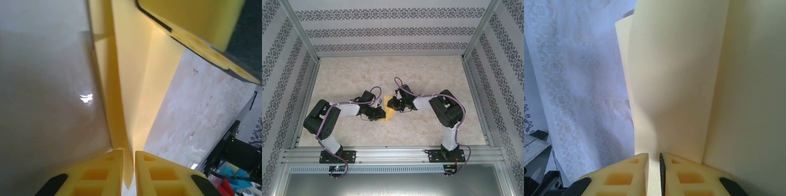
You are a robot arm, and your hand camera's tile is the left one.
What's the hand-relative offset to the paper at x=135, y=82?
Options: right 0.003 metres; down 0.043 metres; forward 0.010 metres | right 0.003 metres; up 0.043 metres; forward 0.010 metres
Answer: right 0.003 metres; up 0.043 metres; forward 0.010 metres
